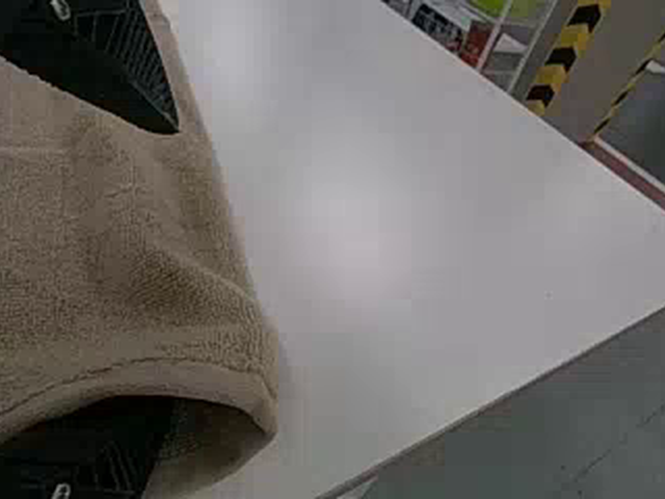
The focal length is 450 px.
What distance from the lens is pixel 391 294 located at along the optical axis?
0.849ft

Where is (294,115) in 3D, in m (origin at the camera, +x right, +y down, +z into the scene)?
(-0.032, -0.112, 0.380)

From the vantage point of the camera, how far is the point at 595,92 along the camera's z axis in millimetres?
2370

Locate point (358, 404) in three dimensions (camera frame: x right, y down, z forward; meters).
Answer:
(0.012, 0.070, 0.204)

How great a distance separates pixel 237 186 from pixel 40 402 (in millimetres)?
165

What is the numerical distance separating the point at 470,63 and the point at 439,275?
1.74m

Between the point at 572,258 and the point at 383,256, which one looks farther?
the point at 572,258

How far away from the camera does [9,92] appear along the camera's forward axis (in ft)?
0.99

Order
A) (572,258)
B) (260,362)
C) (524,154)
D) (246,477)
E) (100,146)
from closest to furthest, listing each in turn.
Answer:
(246,477) → (260,362) → (100,146) → (572,258) → (524,154)

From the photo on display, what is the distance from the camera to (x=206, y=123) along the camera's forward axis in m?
0.34

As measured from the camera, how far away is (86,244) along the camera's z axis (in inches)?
8.83

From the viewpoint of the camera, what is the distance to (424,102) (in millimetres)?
469

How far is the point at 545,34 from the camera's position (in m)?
2.03

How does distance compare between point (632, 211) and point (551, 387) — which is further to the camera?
point (551, 387)

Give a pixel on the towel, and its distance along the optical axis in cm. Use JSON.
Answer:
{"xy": [121, 240], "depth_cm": 22.1}

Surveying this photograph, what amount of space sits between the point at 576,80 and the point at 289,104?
92.22 inches

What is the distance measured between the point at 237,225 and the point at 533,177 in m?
0.28

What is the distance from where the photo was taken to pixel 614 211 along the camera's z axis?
0.40m
